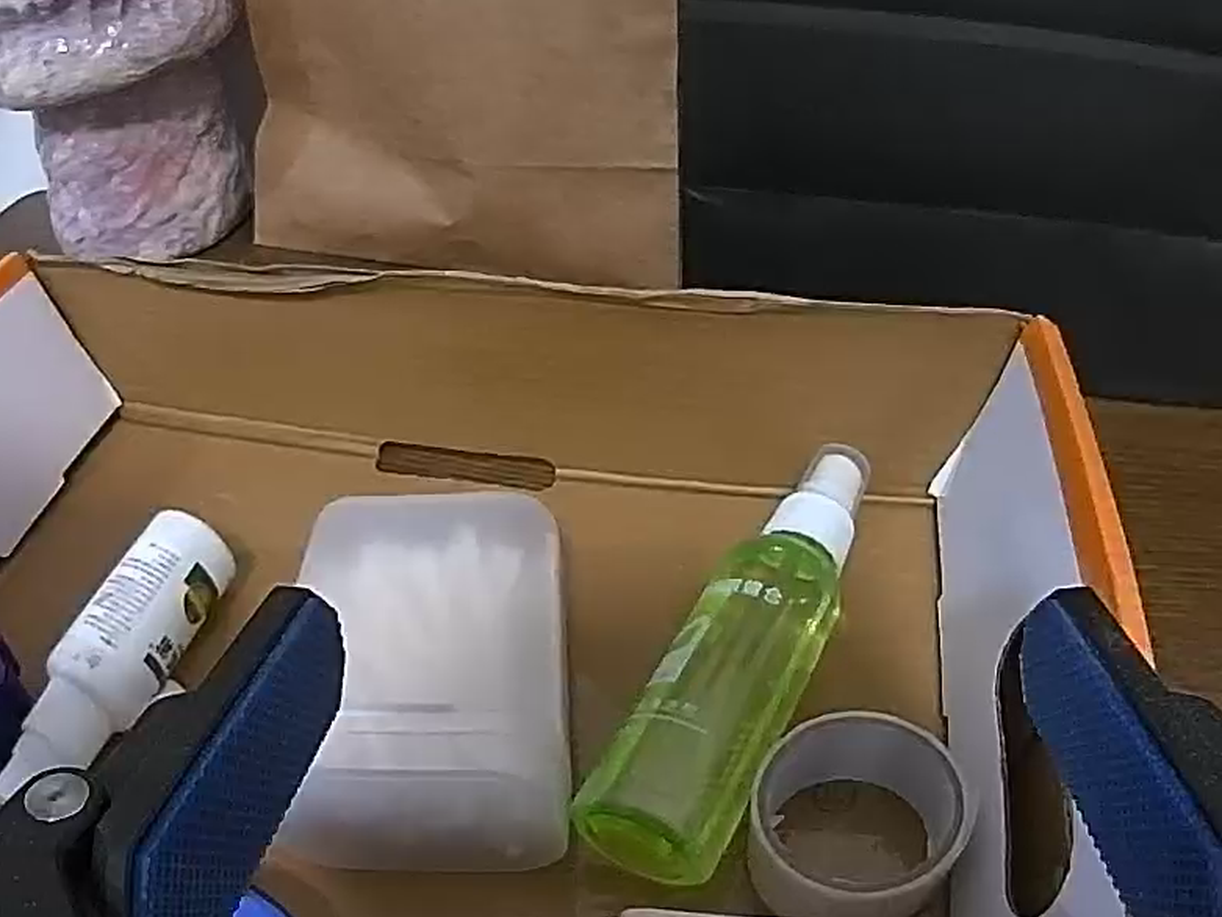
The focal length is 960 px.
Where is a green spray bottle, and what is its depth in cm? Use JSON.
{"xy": [667, 797], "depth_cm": 17.0}
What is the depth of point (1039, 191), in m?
0.290
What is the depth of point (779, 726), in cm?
19.4
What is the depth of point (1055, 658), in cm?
10.1
